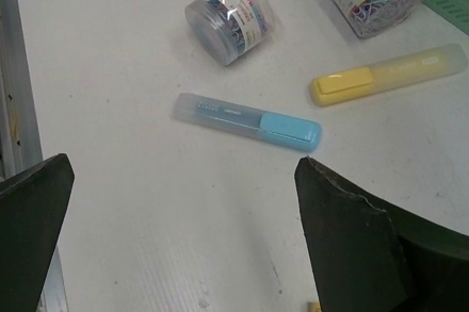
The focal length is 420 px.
1. Turn the picture a quarter turn counterclockwise: would the blue highlighter at pixel column 275, row 128 be above or below the yellow highlighter at pixel column 446, row 61?
Below.
2. If the arm was aimed at the yellow highlighter at pixel column 446, row 61 but stopped at the blue highlighter at pixel column 275, row 128, on which side of its target did it miss, right or left?
Left.
